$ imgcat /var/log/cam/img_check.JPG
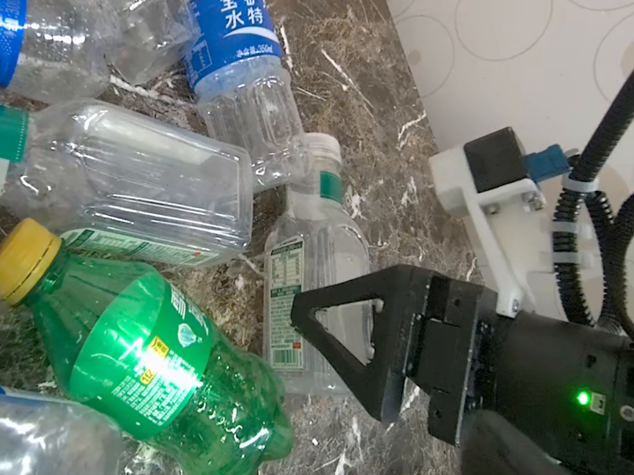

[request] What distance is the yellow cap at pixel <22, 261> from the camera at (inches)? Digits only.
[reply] 6.6
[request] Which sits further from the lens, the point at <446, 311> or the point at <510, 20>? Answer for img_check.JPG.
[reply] point at <510, 20>
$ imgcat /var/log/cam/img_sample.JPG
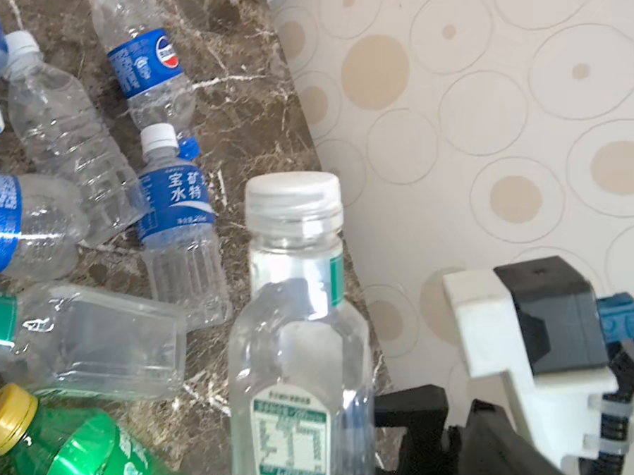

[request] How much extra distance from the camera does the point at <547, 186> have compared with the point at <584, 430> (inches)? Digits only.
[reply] 17.4
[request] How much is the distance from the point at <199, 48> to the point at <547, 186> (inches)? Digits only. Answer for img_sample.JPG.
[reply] 17.8
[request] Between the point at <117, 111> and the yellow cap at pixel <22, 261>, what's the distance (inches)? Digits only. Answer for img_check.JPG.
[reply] 3.0
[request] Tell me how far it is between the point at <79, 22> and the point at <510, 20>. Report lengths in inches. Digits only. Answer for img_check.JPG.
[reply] 21.2
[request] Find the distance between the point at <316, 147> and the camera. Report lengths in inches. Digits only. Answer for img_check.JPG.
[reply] 13.1
